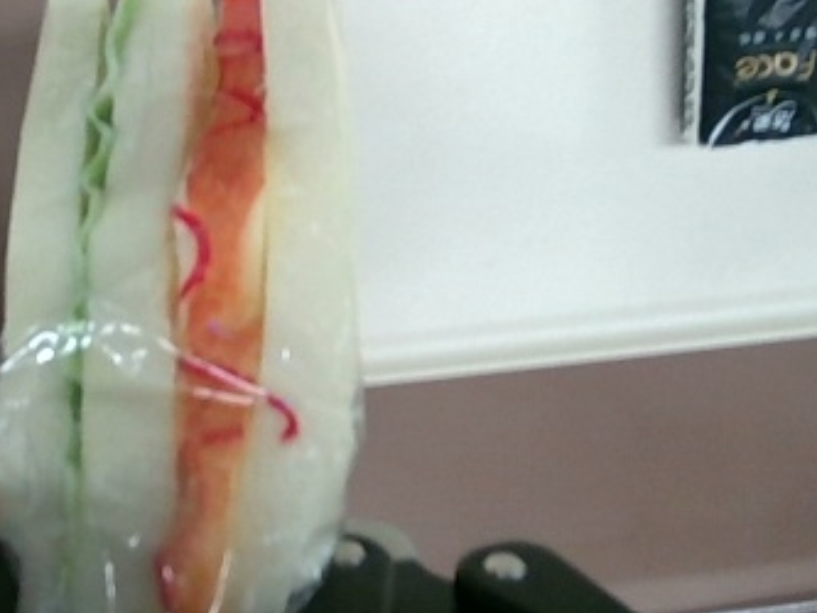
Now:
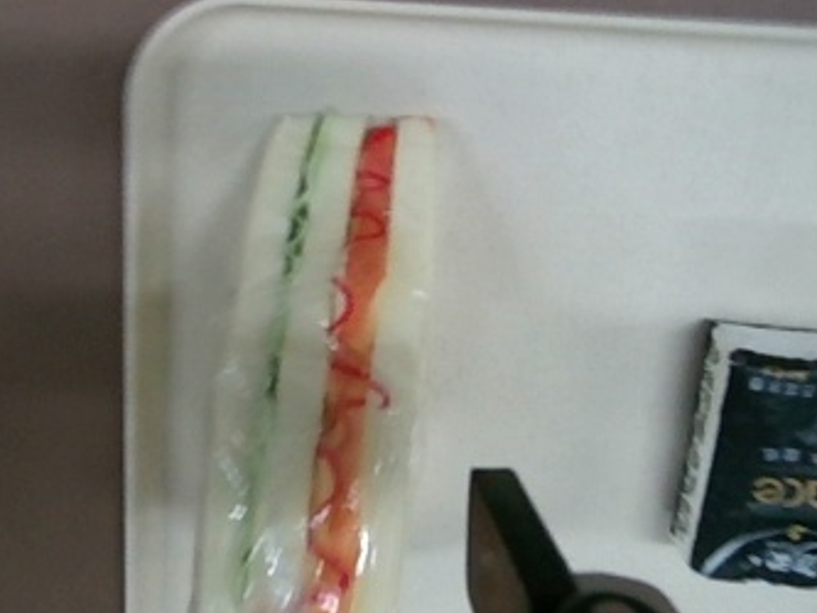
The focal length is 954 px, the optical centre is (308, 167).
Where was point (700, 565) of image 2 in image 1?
[706, 138]
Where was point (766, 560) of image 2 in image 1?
[753, 122]
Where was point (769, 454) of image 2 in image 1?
[743, 39]
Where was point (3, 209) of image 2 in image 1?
out of view
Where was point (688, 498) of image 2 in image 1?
[689, 97]
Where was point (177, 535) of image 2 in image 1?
hidden
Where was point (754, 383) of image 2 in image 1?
out of view
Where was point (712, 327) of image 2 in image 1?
out of view
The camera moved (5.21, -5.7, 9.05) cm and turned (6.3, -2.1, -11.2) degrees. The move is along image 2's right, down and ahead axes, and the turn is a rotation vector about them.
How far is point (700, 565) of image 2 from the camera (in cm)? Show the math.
In image 1: (706, 138)
Lens distortion: small
With the camera's turn undone = (706, 138) rotated by (-6.3, 2.1, 11.2) degrees = (738, 326)
Disparity in y = 326 − 565 = -239 px
Pixels from centre = 326 − 167 = 159 px
Depth = (focal length × move down − pixels from centre × move ahead) ÷ disparity = (954 × (-5.7) − 159 × 9.05) ÷ (-239) = (-5437.8 − 1438.95) ÷ (-239) = -6876.75 ÷ (-239) = 28.8 cm
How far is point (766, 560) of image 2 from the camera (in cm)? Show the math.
In image 1: (753, 122)
Lens distortion: small
With the camera's turn undone = (753, 122) rotated by (-6.3, 2.1, 11.2) degrees = (789, 319)
Disparity in y = 319 − 560 = -241 px
Pixels from centre = 319 − 167 = 152 px
Depth = (focal length × move down − pixels from centre × move ahead) ÷ disparity = (954 × (-5.7) − 152 × 9.05) ÷ (-241) = (-5437.8 − 1375.6) ÷ (-241) = -6813.4 ÷ (-241) = 28.3 cm
